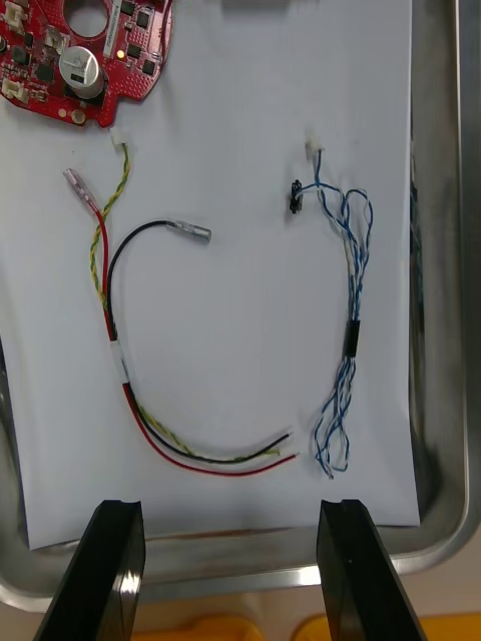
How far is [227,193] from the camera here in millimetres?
193

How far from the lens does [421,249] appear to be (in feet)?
0.64

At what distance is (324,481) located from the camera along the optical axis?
216mm

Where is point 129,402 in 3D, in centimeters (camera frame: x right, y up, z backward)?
(-5.4, -4.3, -20.8)

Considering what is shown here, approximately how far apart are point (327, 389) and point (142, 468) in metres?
0.11

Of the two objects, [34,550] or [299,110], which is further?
[34,550]

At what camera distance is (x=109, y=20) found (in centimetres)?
17.4

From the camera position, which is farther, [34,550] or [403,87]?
[34,550]

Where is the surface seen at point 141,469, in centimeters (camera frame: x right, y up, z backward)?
(-4.9, -8.2, -21.6)

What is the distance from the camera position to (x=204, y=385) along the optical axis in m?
0.21

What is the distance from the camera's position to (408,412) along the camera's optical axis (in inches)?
8.31

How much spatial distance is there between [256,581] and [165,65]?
0.828 feet

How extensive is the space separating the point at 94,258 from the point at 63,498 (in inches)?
5.27

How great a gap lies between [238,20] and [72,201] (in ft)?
0.38

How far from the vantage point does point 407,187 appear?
192mm

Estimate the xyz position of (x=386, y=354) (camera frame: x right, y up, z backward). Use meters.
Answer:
(0.081, -0.018, -0.207)

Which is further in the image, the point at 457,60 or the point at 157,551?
the point at 157,551

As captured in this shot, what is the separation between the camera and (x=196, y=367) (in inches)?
8.15

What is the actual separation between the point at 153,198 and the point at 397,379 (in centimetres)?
15.6

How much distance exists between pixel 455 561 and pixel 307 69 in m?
0.28

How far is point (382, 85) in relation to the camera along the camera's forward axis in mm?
185

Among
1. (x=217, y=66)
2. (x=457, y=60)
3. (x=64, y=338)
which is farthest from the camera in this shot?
(x=64, y=338)

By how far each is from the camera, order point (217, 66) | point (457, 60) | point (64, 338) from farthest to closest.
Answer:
point (64, 338)
point (217, 66)
point (457, 60)
